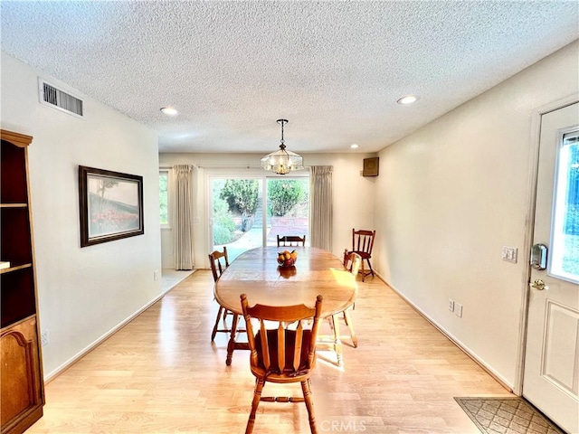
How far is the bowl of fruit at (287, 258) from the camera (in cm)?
262.3
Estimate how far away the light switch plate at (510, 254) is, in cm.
197.9
